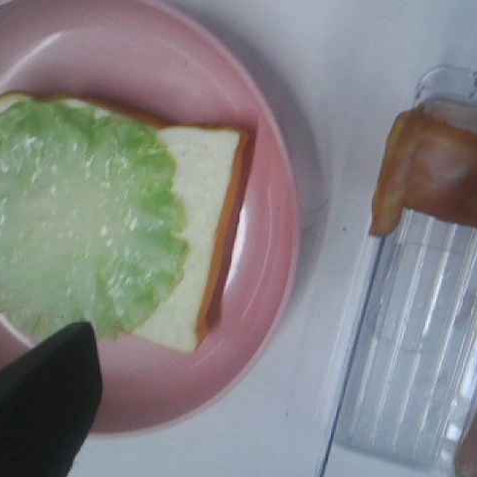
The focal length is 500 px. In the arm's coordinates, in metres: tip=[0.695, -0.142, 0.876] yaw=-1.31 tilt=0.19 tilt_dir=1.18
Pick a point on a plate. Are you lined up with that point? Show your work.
Plate: pixel (135, 54)
Going straight down, the gripper lands at: (316, 216)
Offset right in the image ~ -0.091 m
Offset up in the image ~ 0.078 m
Image right, in the arm's axes = (cos(yaw), sin(yaw)) = (cos(-1.31), sin(-1.31)) = (0.258, -0.966)
Image up, in the arm's axes = (-sin(yaw), cos(yaw)) = (0.966, 0.258)
Move = offset right * image right + offset up * image up = -0.091 * (0.258, -0.966) + 0.078 * (0.966, 0.258) = (0.052, 0.108) m
Target = tip + move = (0.695, -0.142) + (0.052, 0.108) = (0.747, -0.034) m
Length of the move = sqrt(0.052**2 + 0.108**2) = 0.120 m
Lined up (within 0.02 m)? 0.120 >= 0.02, so no
